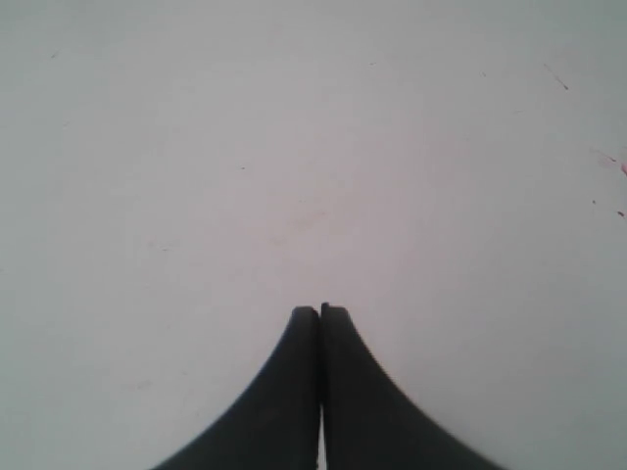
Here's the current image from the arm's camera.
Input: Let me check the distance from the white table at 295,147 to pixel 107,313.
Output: 15.4 cm
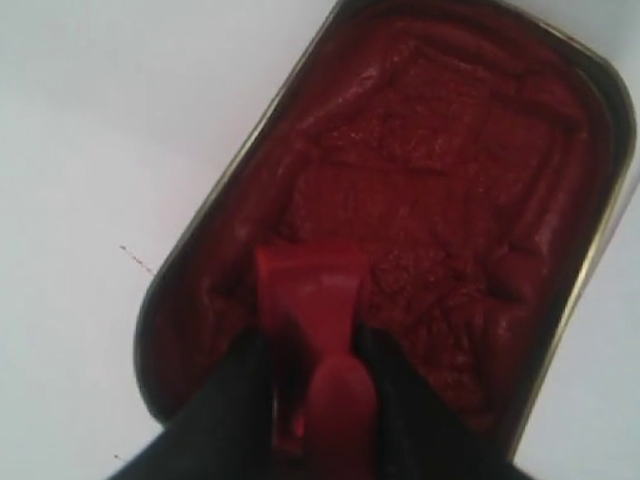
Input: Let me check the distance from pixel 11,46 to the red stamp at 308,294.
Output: 14.6 cm
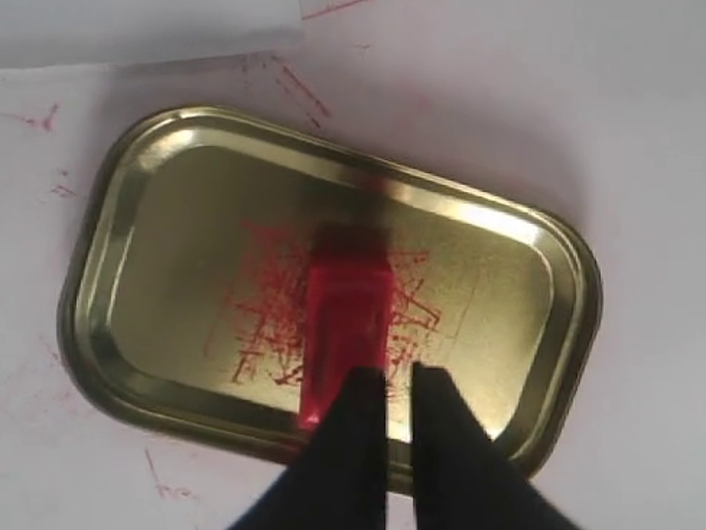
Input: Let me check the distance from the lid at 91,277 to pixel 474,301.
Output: 9.9 cm
